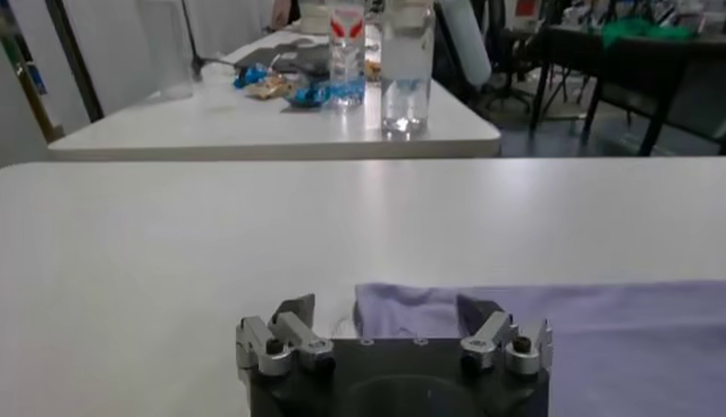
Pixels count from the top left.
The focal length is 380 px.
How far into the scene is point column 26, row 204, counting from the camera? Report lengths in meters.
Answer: ~0.340 m
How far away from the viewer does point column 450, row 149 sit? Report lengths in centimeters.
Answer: ~48.7 cm
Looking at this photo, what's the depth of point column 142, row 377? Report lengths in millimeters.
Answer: ~187 mm
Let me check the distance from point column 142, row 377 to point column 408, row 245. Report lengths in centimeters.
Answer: ~18.6 cm
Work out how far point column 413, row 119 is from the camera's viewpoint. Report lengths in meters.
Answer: ~0.510 m
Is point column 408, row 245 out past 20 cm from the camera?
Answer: yes
